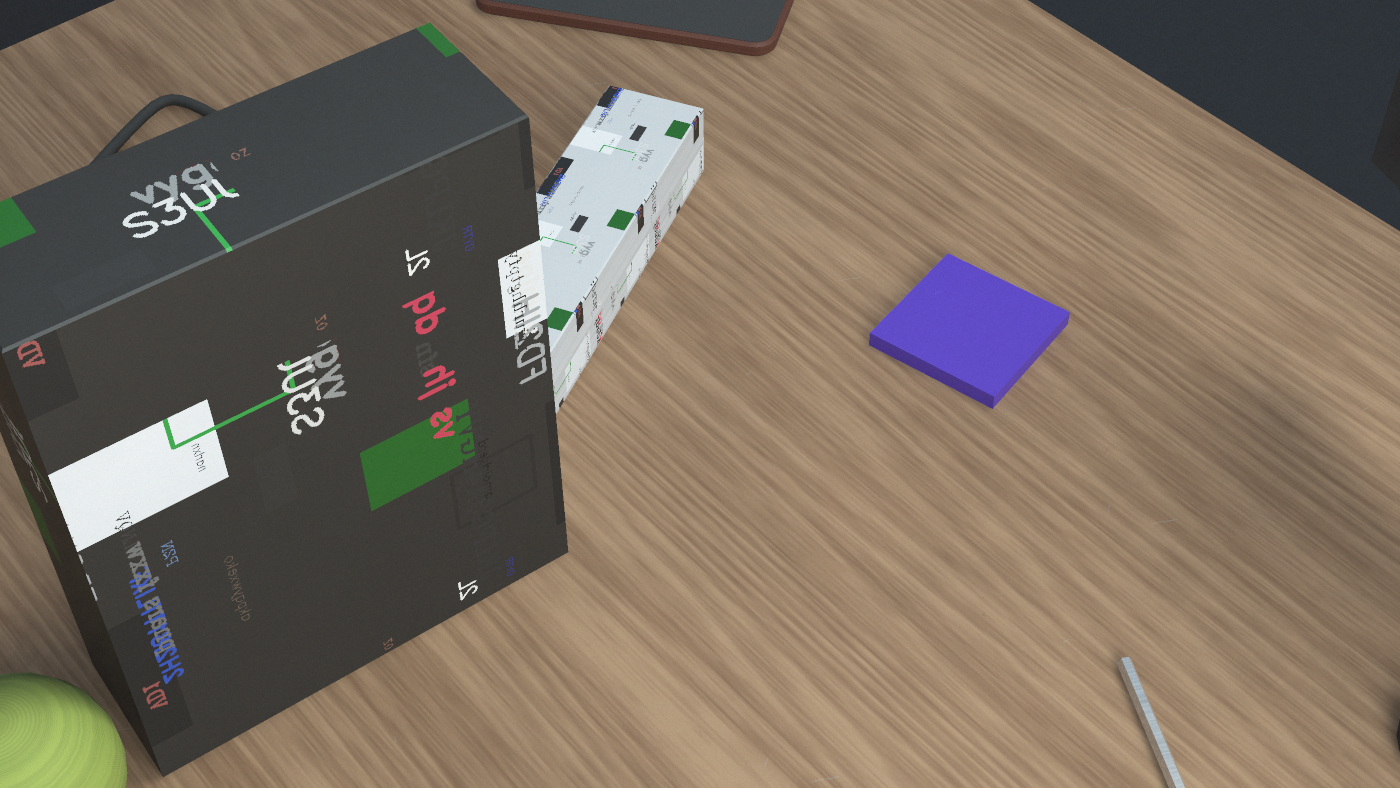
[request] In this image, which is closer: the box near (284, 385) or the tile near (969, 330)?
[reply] box
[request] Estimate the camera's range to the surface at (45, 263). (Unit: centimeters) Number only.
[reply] 55.9
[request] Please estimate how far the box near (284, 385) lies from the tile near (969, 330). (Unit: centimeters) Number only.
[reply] 32.4
